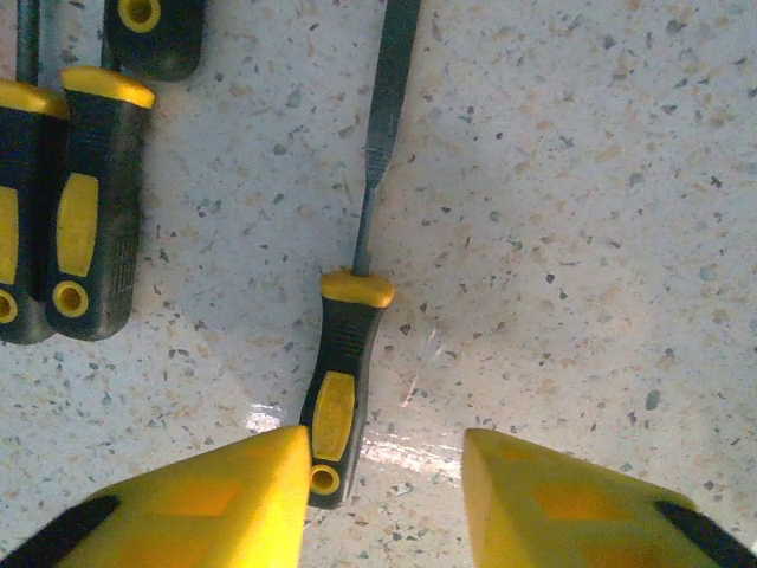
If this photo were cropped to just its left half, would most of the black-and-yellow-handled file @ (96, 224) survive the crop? yes
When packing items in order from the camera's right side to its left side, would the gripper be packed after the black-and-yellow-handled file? no
